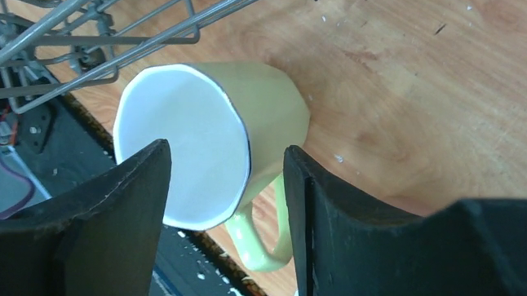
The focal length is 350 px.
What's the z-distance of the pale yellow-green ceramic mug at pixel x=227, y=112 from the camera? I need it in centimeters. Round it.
15 centimeters
